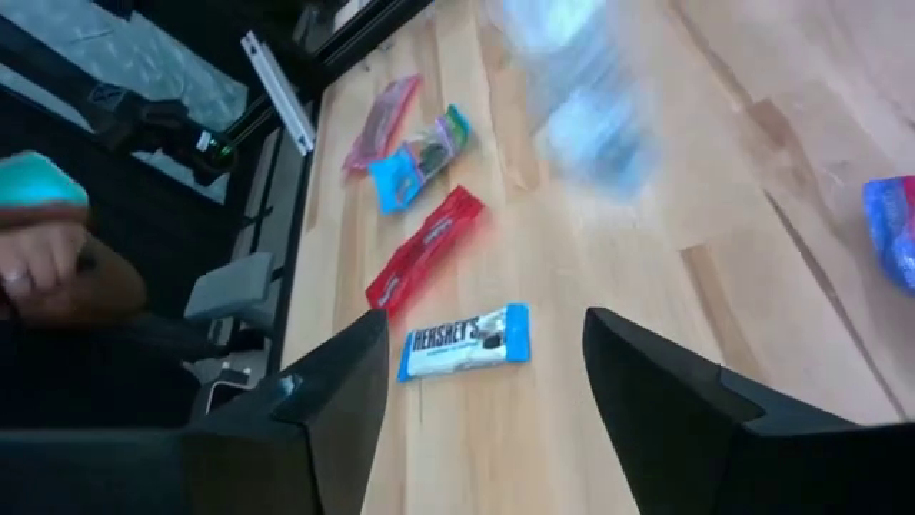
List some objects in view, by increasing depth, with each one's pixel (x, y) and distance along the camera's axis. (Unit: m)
1. blue snack packet: [888, 203]; 0.176 m
2. blue snack packet: [499, 336]; 0.257 m
3. clear blue plastic bag: [582, 100]; 0.311 m
4. red candy wrapper: [412, 262]; 0.332 m
5. blue snack packet: [399, 178]; 0.388 m
6. red candy wrapper: [375, 142]; 0.451 m
7. silver metal bar: [278, 86]; 0.540 m

